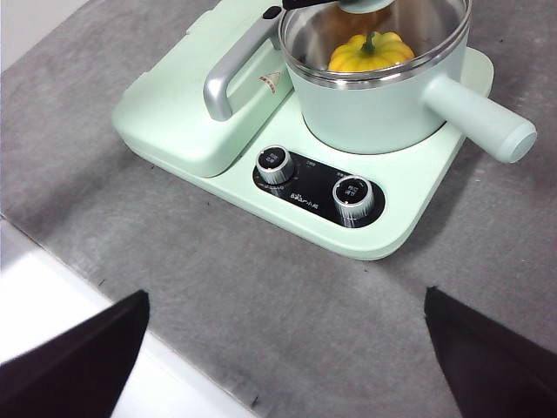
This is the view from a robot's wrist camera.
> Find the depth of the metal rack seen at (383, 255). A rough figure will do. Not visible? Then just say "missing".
missing
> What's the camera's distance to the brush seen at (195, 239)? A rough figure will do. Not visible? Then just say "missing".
missing
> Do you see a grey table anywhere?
Yes
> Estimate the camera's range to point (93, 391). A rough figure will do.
94 mm
